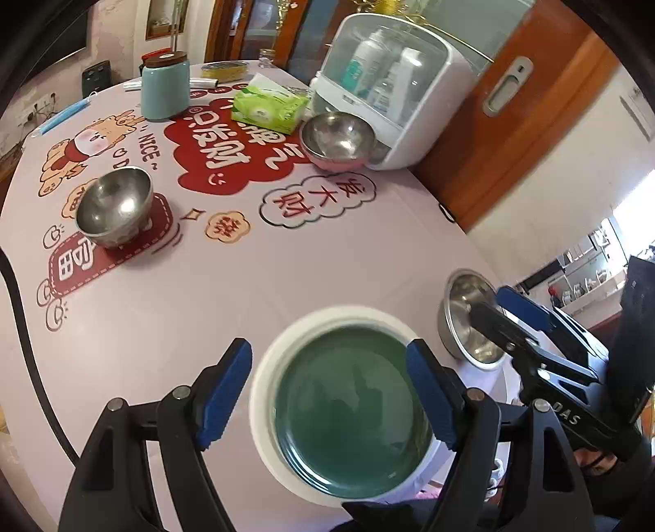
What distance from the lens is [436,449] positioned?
223mm

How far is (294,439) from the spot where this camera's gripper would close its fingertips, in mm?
128

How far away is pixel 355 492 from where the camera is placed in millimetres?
174

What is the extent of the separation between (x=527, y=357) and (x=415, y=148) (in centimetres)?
42.5

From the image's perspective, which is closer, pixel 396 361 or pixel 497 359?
pixel 396 361

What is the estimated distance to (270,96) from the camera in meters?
0.37

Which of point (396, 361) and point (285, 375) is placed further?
point (396, 361)

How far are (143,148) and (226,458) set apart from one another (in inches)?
18.64

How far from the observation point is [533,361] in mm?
96

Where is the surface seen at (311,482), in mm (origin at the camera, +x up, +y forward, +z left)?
(-189, 175, 13)

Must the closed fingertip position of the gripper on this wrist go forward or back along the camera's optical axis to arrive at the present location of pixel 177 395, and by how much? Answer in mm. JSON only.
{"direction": "back", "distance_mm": 61}

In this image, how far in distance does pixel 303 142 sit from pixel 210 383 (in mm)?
360

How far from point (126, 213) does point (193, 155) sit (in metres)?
0.16

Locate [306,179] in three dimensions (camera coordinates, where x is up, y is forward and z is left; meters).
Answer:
(0.156, 0.379, 0.032)

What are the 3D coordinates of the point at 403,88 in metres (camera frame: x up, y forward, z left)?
(0.300, 0.302, -0.121)

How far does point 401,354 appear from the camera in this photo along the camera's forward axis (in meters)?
0.26

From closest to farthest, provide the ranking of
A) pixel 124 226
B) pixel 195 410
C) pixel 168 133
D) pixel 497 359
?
1. pixel 195 410
2. pixel 124 226
3. pixel 497 359
4. pixel 168 133

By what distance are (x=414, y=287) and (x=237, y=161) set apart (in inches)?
13.21

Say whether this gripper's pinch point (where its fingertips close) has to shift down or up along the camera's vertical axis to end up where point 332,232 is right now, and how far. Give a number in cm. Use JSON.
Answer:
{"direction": "up", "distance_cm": 9.7}

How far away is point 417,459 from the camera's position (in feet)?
0.66

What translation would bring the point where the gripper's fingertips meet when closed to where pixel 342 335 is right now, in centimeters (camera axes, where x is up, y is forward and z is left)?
(-2.1, 10.9, -1.5)

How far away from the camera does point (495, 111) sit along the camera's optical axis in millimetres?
307

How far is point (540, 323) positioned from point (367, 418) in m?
0.18

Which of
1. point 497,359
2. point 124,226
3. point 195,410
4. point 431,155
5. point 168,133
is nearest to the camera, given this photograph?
point 195,410

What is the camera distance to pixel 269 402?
205 millimetres

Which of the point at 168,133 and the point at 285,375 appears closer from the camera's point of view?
the point at 285,375

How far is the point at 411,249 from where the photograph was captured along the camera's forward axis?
38.1cm
